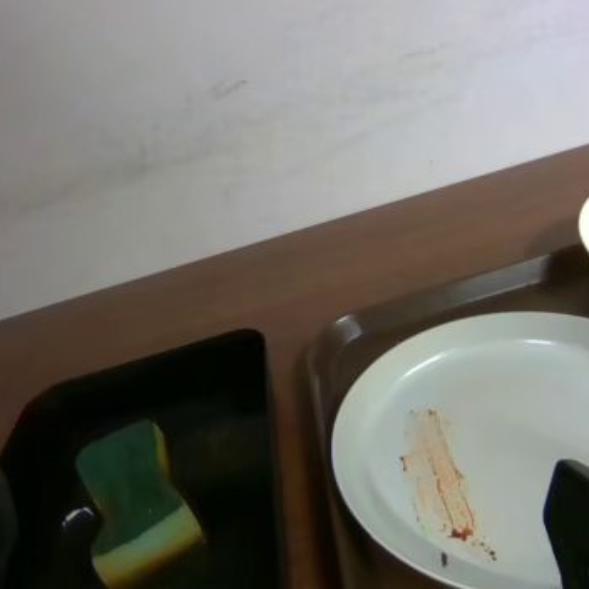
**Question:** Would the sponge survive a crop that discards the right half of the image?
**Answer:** Yes

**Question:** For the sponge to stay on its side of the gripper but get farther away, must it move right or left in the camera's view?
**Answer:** Left

